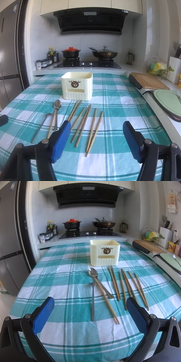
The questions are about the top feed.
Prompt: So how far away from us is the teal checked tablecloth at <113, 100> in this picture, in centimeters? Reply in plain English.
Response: The teal checked tablecloth at <113, 100> appears at a camera distance of 52.1 centimeters.

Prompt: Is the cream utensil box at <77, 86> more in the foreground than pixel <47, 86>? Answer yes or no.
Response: yes

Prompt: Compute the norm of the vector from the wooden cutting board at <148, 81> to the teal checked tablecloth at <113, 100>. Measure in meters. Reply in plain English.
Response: The wooden cutting board at <148, 81> and the teal checked tablecloth at <113, 100> are 0.309 meters apart.

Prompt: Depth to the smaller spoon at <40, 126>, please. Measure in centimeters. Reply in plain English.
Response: The range from the camera to the smaller spoon at <40, 126> is 33.8 centimeters.

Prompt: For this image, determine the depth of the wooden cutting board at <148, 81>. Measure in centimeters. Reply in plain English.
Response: Looking through the camera, the wooden cutting board at <148, 81> is about 59.0 centimeters away.

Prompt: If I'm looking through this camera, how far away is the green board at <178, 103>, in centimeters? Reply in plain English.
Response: The camera sees the green board at <178, 103> at a depth of 33.9 centimeters.

